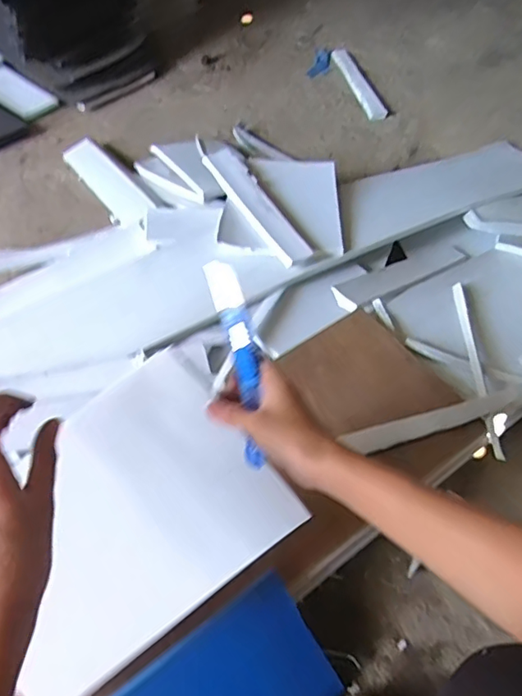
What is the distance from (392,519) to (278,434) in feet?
0.323

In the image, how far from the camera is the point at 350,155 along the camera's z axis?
1.100m

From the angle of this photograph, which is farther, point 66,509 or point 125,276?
point 125,276

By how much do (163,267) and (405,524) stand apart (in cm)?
57.9

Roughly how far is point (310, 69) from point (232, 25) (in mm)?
289

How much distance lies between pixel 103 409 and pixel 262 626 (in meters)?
0.272

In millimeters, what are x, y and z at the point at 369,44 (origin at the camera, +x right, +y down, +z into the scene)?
(276, -770, 1385)

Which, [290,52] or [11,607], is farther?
[290,52]

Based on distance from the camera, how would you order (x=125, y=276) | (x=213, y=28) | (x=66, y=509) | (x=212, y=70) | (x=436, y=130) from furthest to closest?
(x=213, y=28), (x=212, y=70), (x=436, y=130), (x=125, y=276), (x=66, y=509)

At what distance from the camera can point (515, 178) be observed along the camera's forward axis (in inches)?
41.61

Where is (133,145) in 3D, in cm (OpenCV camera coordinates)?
(-26.1, -41.4, 111.6)

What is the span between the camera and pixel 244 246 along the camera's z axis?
81.4cm

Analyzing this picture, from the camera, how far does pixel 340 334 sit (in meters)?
0.707

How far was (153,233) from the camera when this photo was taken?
0.866 metres

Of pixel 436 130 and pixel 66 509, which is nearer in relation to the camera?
pixel 66 509

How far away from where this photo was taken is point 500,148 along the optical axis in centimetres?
107.0

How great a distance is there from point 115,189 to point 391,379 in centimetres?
62.8

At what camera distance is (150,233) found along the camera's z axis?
865 mm

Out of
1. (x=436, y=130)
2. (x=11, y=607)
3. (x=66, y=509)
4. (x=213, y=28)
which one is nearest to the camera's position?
(x=11, y=607)

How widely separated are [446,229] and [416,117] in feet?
1.196

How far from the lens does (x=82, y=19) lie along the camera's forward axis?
111.6 centimetres

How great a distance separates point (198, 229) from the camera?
84.1 cm

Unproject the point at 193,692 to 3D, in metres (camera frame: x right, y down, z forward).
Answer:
(-0.065, 0.328, 0.520)
